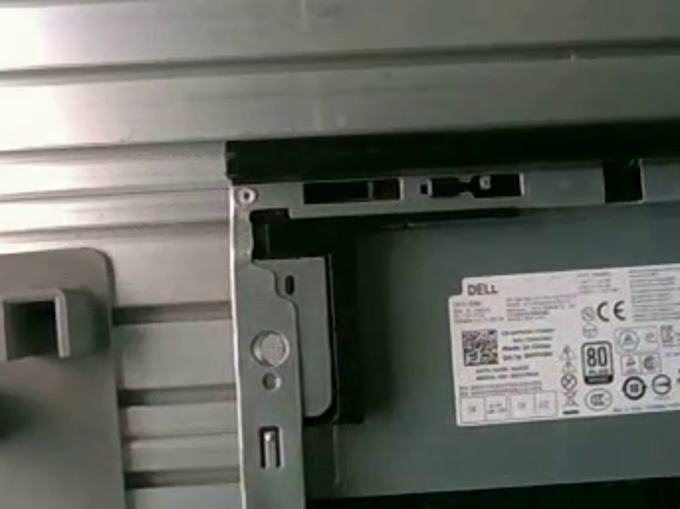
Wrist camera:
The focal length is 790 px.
Depth to the spot at <131, 147>, please. Roughly is fine. 0.38 m
Between the spot at <679, 389> and the spot at <165, 440>, what's closest to the camera? the spot at <679, 389>
please estimate depth for the spot at <645, 56>
Roughly is fine. 0.40 m
What's the camera's distance to the spot at <613, 250>? Roughly is fine. 0.23 m
